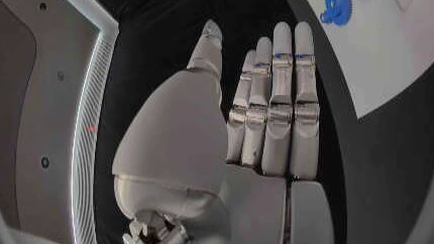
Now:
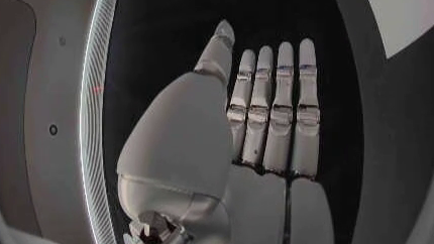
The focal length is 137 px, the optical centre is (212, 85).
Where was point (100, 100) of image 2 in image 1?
[93, 140]
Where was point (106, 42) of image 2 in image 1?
[103, 84]
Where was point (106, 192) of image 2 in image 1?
[95, 235]
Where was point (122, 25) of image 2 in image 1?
[120, 70]
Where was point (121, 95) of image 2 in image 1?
[116, 139]
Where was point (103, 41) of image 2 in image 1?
[100, 82]
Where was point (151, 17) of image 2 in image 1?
[149, 67]
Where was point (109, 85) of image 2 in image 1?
[104, 126]
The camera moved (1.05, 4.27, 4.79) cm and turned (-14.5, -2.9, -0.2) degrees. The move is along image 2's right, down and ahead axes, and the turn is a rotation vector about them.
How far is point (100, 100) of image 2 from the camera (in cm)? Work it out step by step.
Match in image 1: (93, 140)
Lens distortion: too large to triangulate
Depth by eye ~ 123.8 cm
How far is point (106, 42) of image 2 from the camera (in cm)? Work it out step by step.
Match in image 1: (103, 84)
Lens distortion: too large to triangulate
Depth by eye ~ 129.3 cm
